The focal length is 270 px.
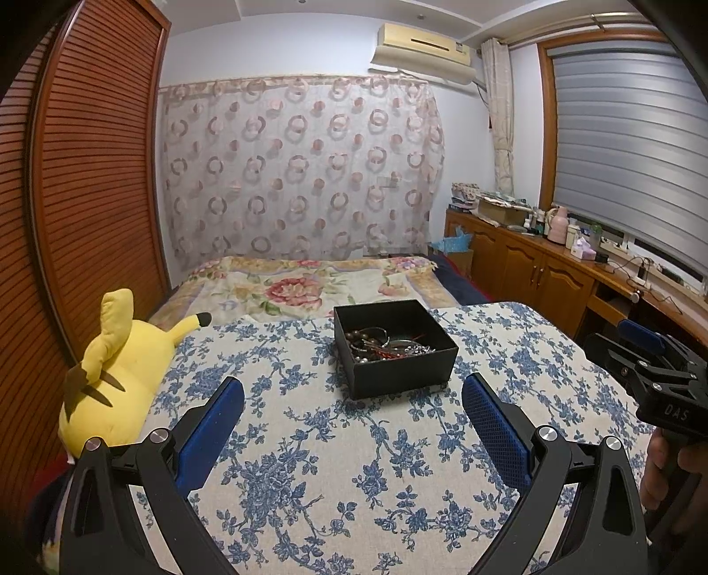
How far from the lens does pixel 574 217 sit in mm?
1379

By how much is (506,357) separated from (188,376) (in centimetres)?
46.8

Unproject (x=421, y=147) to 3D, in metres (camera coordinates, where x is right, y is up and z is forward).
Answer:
(0.557, 1.269, 1.947)

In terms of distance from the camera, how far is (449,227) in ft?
7.403

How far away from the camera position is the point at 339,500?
19.1cm

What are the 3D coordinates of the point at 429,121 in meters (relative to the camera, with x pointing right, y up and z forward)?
(0.631, 1.501, 1.860)

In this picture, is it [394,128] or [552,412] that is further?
[394,128]

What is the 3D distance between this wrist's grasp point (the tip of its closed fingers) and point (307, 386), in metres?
0.211

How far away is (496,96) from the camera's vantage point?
1.557 m

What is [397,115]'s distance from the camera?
71.11 inches

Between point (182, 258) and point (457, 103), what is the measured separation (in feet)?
9.058

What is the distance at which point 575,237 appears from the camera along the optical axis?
1220 mm

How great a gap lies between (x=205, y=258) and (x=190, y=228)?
0.941 ft

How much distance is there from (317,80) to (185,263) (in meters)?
1.841

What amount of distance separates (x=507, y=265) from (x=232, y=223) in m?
2.041

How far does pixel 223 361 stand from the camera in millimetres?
350

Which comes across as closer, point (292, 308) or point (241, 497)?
point (241, 497)

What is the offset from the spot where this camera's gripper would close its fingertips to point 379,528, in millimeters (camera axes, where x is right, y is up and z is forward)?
(21, -153, 35)

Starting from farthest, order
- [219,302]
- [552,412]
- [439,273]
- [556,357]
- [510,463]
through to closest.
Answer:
[439,273] > [219,302] > [556,357] > [552,412] > [510,463]

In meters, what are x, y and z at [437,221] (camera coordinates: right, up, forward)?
(0.760, 0.716, 2.307)

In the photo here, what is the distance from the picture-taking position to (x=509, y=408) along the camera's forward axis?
0.263ft

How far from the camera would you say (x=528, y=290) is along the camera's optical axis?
1430 millimetres

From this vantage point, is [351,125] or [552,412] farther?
[351,125]

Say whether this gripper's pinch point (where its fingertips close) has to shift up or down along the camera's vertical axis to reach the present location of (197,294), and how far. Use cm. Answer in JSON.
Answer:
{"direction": "up", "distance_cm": 6.4}

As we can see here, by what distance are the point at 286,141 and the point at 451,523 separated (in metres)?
2.202

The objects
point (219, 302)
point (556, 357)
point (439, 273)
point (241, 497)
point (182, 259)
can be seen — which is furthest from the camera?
point (182, 259)

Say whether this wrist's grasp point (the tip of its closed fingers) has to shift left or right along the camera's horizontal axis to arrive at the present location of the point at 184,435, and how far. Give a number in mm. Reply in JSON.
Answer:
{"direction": "left", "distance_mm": 53}
